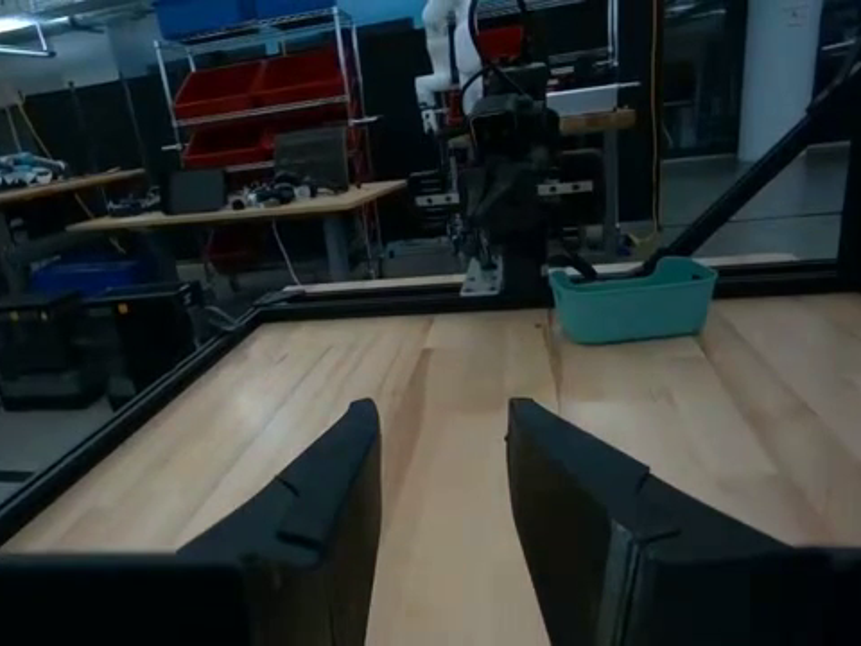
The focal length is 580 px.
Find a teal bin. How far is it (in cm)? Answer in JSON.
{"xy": [653, 305], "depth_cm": 57.9}
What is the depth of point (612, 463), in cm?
7.6
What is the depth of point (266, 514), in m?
0.07
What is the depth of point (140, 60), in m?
4.18
